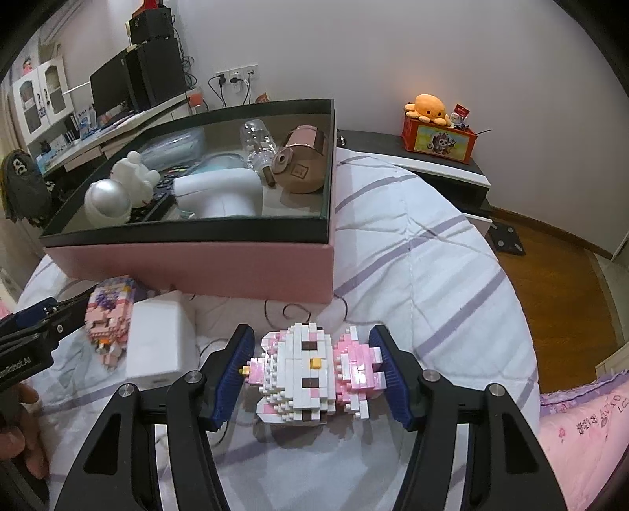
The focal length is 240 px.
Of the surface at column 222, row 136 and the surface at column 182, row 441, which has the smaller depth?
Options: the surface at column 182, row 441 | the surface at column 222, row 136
the surface at column 182, row 441
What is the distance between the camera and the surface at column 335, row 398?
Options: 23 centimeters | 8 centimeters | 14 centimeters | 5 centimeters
8 centimeters
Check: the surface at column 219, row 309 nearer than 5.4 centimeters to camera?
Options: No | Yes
No
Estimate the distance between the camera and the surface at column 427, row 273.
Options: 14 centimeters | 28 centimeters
14 centimeters
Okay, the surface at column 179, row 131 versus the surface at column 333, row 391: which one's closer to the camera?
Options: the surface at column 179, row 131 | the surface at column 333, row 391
the surface at column 333, row 391
